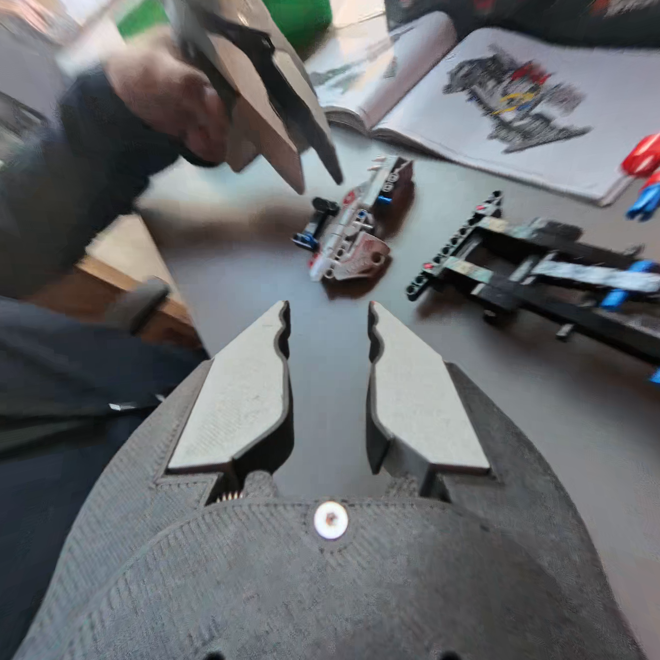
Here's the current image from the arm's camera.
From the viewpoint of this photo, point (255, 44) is 7.9 in away.
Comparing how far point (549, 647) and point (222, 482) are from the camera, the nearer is point (549, 647).
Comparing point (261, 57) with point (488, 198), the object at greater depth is point (261, 57).
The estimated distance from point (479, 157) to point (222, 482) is 10.0 in.
